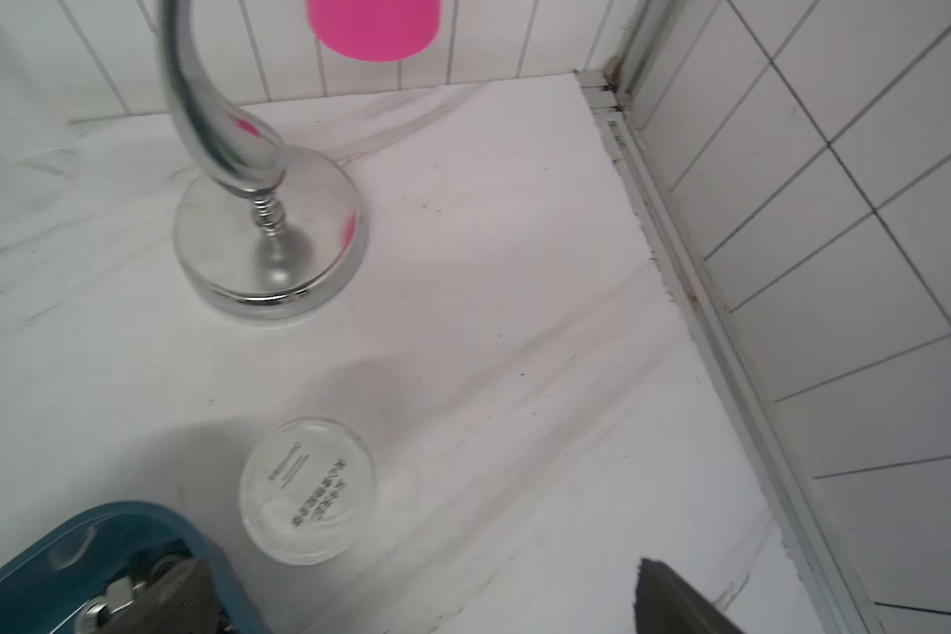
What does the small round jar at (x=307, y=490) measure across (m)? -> It's about 0.069m across.
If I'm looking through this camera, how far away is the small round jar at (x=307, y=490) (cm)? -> Maybe 22.7cm.
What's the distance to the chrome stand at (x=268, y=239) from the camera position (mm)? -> Estimated at 328mm.
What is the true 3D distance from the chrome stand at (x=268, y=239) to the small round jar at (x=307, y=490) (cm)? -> 18.5cm or so.
